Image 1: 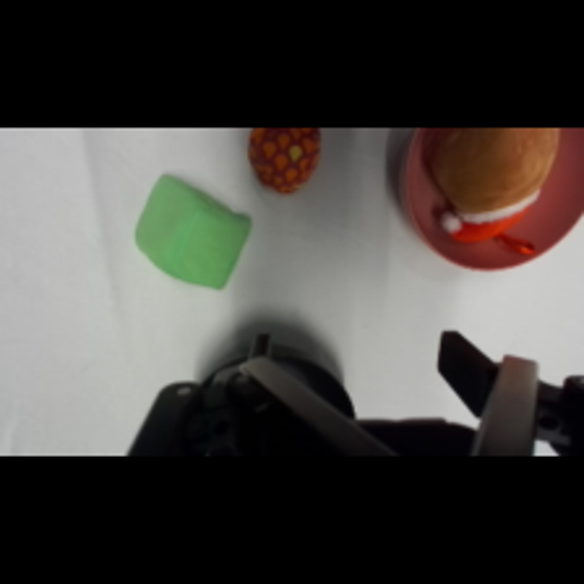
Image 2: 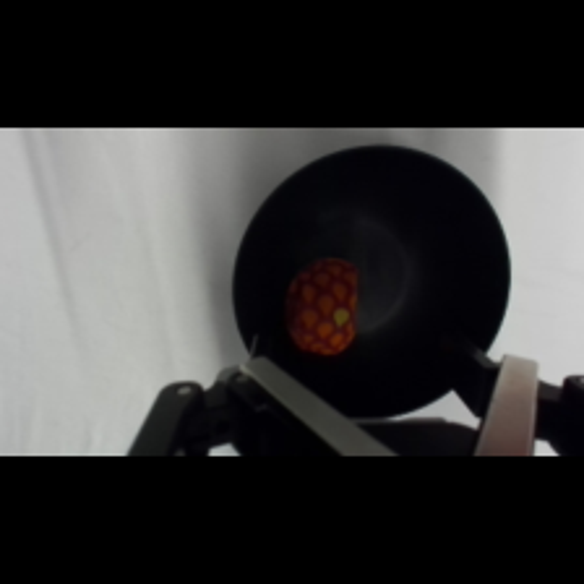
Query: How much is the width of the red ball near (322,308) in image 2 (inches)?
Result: 2.0 inches
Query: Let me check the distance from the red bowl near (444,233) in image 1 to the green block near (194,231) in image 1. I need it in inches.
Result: 9.8 inches
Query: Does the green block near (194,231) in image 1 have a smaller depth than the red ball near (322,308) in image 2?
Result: no
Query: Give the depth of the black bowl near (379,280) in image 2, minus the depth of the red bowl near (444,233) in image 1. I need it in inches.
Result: -2.9 inches
